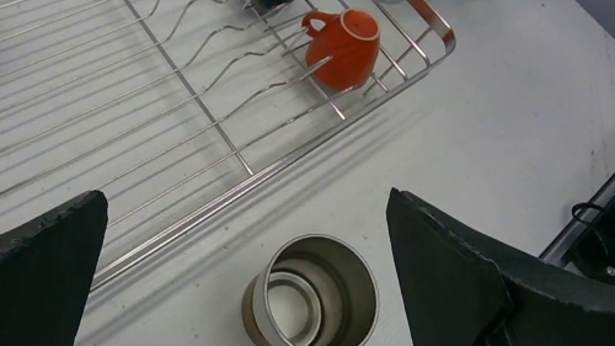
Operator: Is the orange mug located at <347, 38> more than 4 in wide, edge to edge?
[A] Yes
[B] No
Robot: B
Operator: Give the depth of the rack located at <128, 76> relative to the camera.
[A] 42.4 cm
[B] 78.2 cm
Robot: A
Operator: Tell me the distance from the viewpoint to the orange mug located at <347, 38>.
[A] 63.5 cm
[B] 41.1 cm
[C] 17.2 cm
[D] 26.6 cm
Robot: B
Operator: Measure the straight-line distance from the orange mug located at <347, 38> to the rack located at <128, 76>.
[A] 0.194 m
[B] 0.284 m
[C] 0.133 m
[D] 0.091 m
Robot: A
